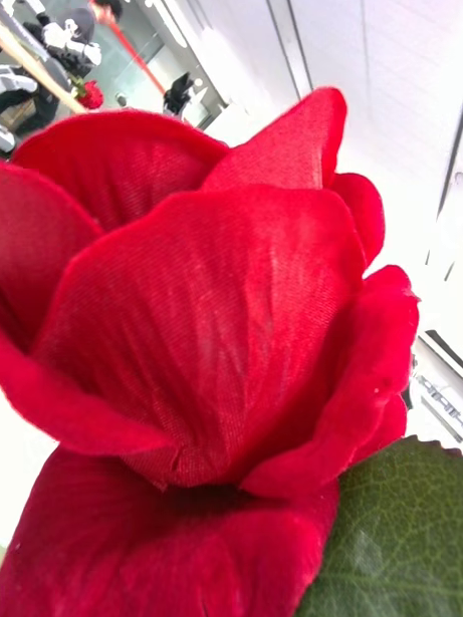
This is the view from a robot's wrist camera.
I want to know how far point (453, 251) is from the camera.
I'd estimate 428.5 centimeters.
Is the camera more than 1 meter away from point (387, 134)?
Yes
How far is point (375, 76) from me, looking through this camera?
Maybe 310.2 centimeters.
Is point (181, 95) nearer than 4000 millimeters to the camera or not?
Yes
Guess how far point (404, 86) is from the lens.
Point (404, 86) sits about 293.4 centimeters away.
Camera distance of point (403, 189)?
Its depth is about 410.2 centimeters.
